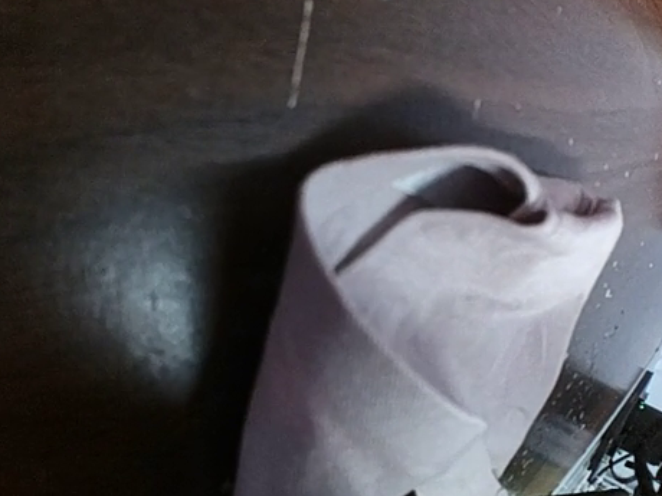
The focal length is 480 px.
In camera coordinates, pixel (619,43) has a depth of 11 centimetres.
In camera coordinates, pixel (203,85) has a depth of 4 centimetres.
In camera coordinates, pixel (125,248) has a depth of 4 centimetres.
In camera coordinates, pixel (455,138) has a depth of 7 centimetres.
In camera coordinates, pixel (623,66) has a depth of 12 centimetres.
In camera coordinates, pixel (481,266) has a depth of 8 centimetres.
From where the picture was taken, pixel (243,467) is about 6 centimetres away.
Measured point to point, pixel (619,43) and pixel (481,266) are 9 centimetres apart.
